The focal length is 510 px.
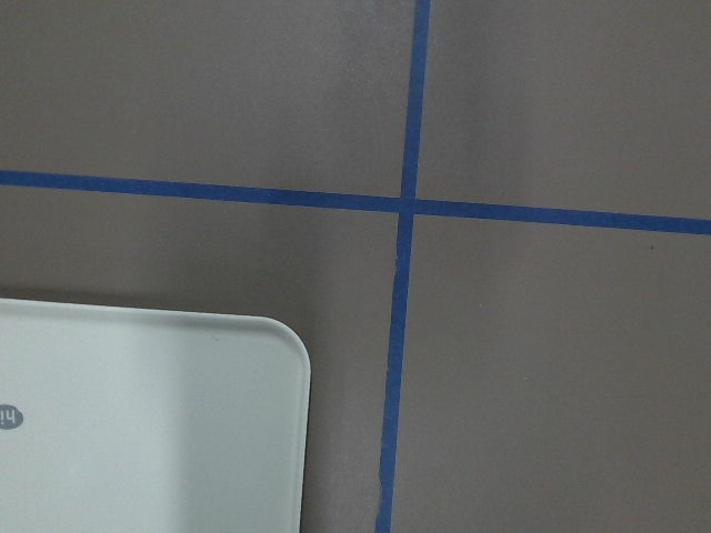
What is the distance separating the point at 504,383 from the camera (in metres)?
0.339

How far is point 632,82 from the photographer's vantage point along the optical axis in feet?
1.119

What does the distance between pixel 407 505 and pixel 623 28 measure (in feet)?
1.147

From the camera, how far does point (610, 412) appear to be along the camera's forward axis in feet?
1.107

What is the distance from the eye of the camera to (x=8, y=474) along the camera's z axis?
0.341m

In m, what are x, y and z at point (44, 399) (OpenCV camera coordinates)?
(-0.207, 0.090, 0.341)

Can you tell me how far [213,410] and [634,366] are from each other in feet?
0.916

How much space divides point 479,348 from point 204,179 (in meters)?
0.215

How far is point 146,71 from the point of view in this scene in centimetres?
34.7

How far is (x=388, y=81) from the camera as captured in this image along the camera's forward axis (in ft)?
1.129

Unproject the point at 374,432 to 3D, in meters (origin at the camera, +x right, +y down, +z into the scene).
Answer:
(0.013, 0.111, 0.340)

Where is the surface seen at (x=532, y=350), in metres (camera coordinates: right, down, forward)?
(0.117, 0.057, 0.339)

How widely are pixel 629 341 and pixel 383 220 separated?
0.593 feet

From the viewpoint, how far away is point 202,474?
338 millimetres

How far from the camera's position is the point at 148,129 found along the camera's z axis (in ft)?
1.136

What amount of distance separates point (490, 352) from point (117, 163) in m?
0.281

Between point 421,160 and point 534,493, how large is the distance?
23.3cm

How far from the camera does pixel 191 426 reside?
0.339 metres
